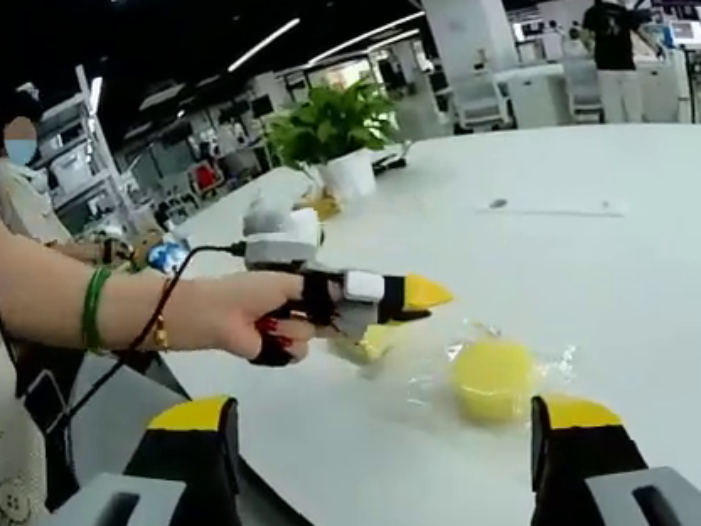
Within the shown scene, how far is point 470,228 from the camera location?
609mm

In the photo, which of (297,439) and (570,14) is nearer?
(297,439)

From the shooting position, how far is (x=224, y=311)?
266mm

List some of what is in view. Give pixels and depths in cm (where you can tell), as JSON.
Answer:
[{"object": "round block", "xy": [492, 380], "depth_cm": 28.0}, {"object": "green bracelet", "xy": [91, 302]}, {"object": "flat strip", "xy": [558, 208], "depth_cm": 54.6}, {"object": "potted plant", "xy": [341, 125], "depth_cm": 86.7}]

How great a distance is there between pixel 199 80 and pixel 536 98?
17.088 ft

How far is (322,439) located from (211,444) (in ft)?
0.953

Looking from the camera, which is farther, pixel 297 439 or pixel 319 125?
pixel 319 125

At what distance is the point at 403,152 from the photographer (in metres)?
1.181

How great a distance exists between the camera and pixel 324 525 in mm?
249

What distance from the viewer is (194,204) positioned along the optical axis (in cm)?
594.0

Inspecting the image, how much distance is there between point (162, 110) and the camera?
5.288 meters

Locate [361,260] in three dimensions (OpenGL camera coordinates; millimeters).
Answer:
(20, 5, -656)

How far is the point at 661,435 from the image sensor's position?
17.9 cm

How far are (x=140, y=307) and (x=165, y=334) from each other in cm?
2.9

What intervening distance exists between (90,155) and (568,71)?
4.033 meters

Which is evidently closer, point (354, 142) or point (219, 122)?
point (354, 142)

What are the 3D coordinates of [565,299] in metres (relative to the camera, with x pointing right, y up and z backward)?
(0.255, -0.047, -0.369)

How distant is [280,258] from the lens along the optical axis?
302mm
